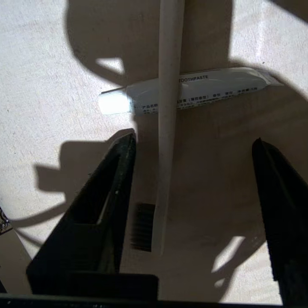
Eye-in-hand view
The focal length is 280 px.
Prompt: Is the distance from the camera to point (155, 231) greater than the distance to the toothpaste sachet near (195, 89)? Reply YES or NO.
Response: YES

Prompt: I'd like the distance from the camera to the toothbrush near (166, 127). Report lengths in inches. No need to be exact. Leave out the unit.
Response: 5

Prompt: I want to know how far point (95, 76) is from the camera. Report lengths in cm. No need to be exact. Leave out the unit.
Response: 11

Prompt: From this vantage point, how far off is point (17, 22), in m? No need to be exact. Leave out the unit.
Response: 0.11

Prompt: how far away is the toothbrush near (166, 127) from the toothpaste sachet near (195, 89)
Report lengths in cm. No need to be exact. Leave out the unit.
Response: 2

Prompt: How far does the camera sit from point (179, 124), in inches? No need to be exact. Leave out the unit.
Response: 5

